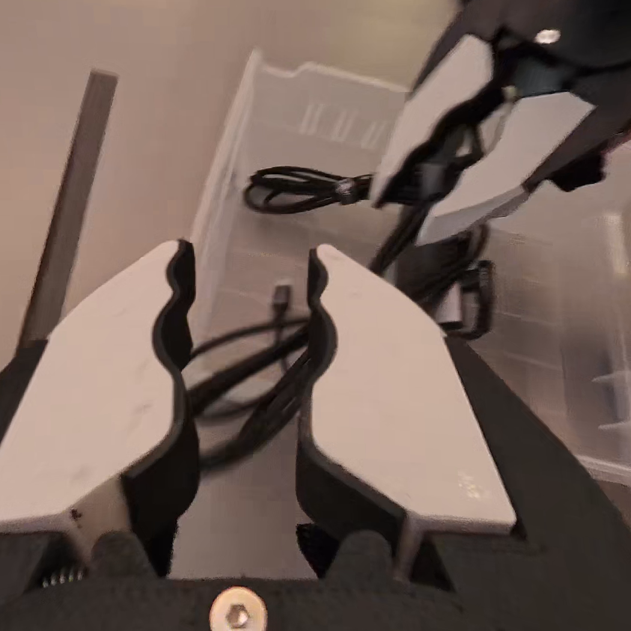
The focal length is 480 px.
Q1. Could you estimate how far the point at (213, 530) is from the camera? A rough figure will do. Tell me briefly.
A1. Maybe 0.29m.

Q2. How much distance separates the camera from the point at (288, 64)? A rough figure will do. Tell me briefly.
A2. Roughly 0.44m from the viewpoint.

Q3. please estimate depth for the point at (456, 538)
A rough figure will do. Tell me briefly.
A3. It's roughly 0.07m from the lens.

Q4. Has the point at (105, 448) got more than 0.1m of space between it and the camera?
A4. no

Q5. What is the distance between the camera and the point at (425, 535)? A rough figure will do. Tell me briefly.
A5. 0.07m or so.

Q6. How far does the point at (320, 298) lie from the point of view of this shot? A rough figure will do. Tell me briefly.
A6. The point at (320, 298) sits about 0.10m away.

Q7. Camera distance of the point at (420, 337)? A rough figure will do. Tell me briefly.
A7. Somewhere near 0.10m.

